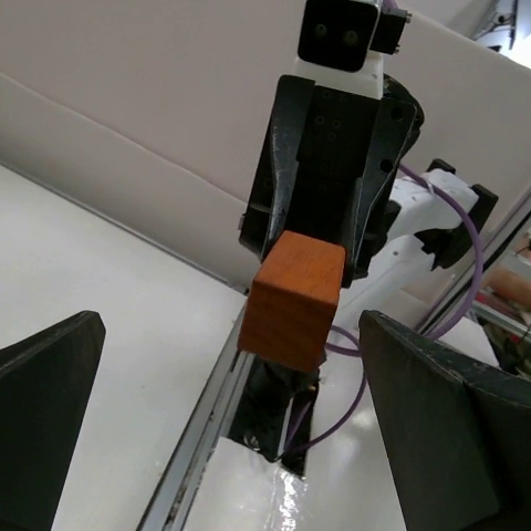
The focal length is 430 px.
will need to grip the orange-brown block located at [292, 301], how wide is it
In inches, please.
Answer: 1.1
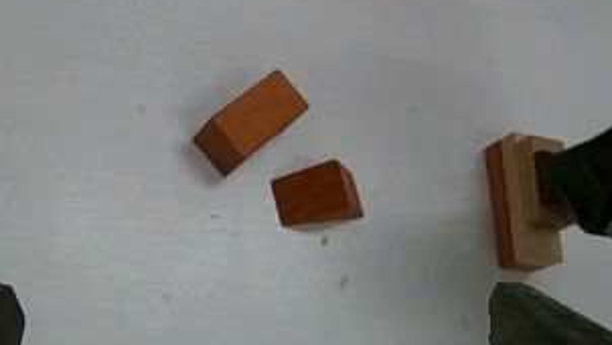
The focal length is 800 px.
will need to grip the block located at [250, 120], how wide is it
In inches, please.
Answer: 1.1
